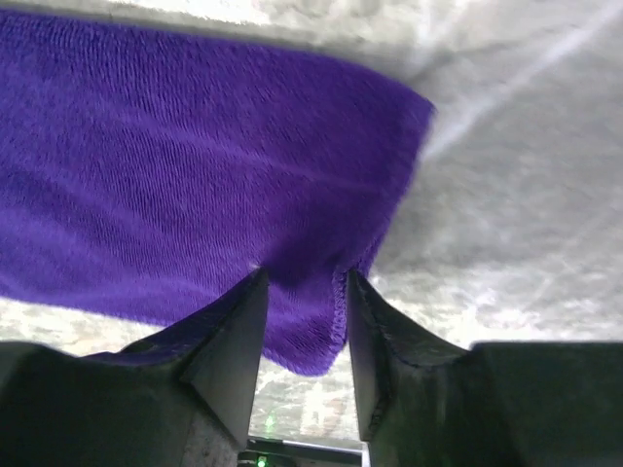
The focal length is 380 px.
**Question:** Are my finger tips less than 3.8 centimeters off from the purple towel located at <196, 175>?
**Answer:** no

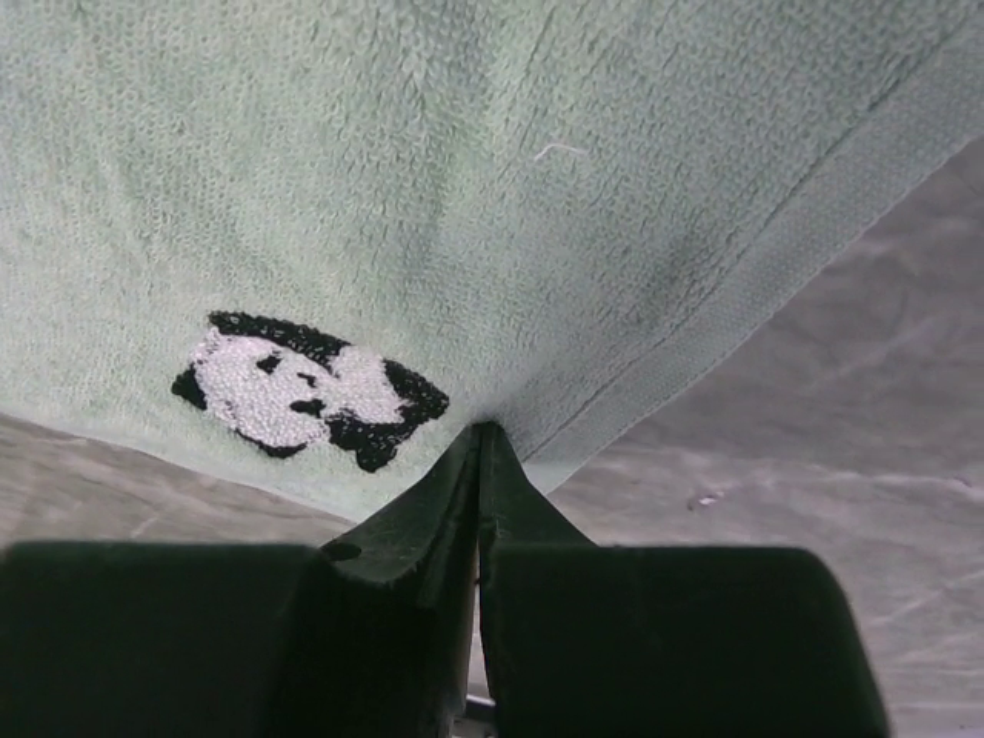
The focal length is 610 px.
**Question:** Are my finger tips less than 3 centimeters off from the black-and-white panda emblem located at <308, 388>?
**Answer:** no

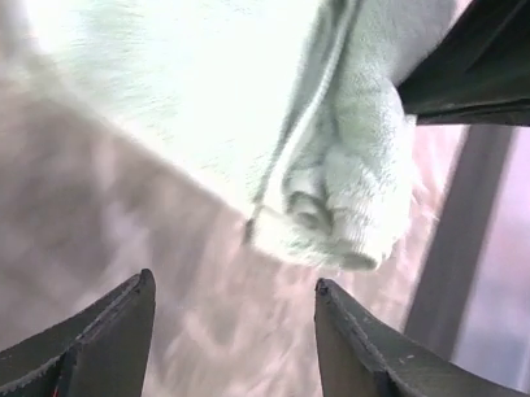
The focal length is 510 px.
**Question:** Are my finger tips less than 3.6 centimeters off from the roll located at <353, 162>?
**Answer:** no

